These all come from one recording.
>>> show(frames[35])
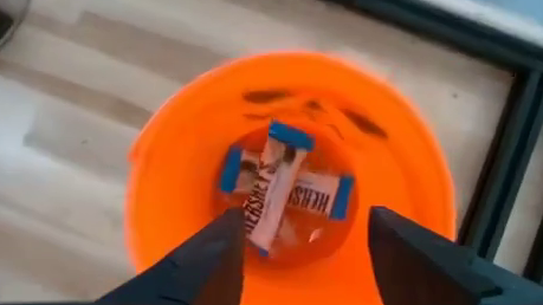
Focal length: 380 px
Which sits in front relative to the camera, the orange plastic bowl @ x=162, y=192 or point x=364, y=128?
That's the orange plastic bowl @ x=162, y=192.

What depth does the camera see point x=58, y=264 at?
Point x=58, y=264 sits about 28.8 centimetres away.

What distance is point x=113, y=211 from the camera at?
Depth: 29.0 centimetres.

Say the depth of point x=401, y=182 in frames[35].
That's 21.6 centimetres.

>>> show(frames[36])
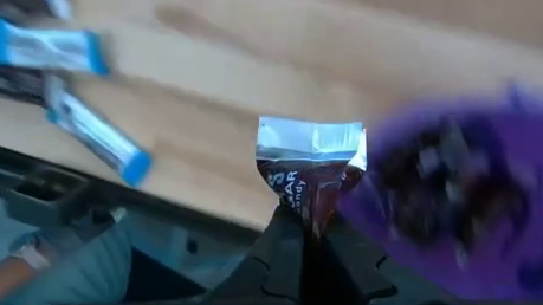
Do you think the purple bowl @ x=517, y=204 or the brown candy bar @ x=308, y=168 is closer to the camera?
That's the brown candy bar.

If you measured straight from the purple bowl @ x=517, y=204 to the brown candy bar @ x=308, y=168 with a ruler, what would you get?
I get 21.3 centimetres.

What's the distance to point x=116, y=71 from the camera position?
It's 30.1 centimetres away.

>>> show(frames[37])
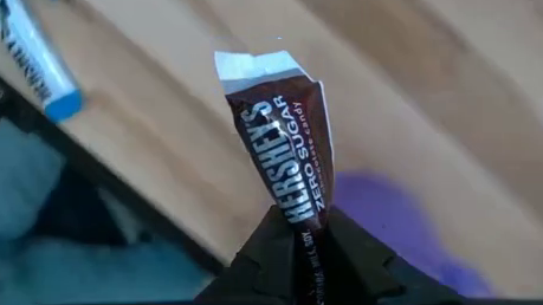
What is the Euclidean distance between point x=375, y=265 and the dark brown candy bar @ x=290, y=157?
roughly 2.8 centimetres

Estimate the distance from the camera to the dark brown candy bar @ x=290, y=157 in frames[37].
I'd estimate 8.4 centimetres.

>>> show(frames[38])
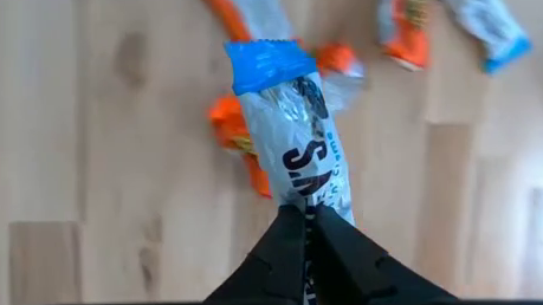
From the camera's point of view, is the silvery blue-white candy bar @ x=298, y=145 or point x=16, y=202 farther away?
I'd go with point x=16, y=202.

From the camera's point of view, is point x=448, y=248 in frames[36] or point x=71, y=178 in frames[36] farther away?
Probably point x=71, y=178 in frames[36].

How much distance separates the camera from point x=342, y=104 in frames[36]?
Approximately 27.9 centimetres.

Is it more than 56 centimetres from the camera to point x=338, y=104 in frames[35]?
no

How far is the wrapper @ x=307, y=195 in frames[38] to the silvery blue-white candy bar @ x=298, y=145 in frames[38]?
Straight line: 1.4 centimetres.

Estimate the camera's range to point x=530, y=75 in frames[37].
Somewhere near 21.3 centimetres.

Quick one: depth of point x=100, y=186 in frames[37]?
Depth: 29.8 centimetres.

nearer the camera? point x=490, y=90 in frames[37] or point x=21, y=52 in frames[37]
Point x=490, y=90 in frames[37], I think.

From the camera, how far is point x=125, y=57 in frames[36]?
It's 29.6 centimetres away.

